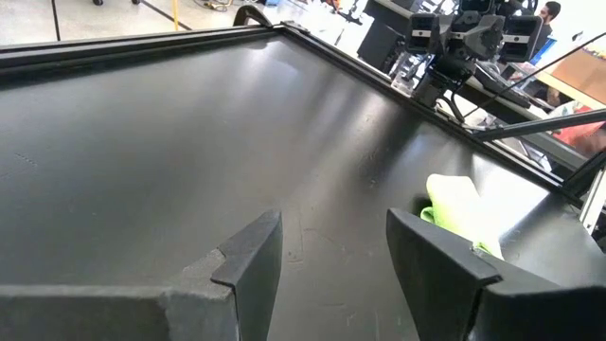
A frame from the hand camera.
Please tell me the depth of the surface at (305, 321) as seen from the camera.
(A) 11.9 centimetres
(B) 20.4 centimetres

(B)

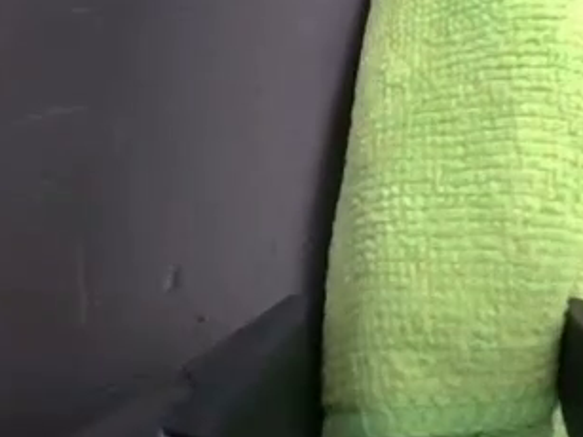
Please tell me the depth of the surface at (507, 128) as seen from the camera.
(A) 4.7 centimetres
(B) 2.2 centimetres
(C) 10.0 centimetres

(C)

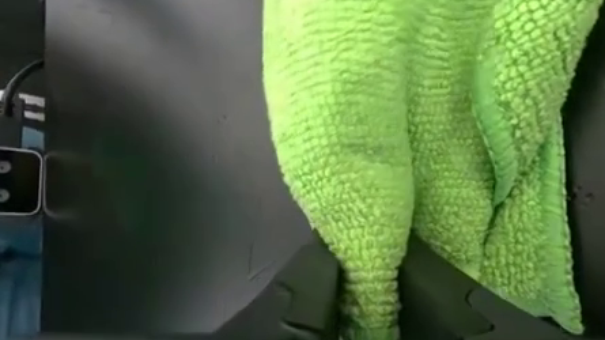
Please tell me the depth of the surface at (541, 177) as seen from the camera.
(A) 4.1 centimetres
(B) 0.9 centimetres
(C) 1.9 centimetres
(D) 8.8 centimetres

(D)

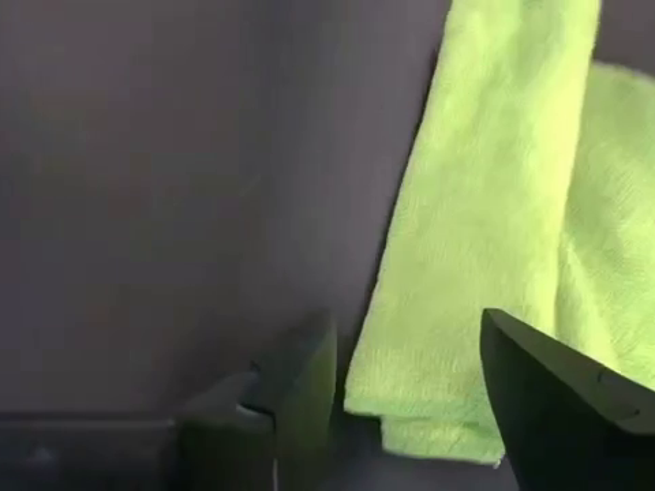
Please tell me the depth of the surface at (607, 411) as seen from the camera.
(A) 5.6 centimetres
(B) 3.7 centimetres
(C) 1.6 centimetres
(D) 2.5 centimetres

(A)

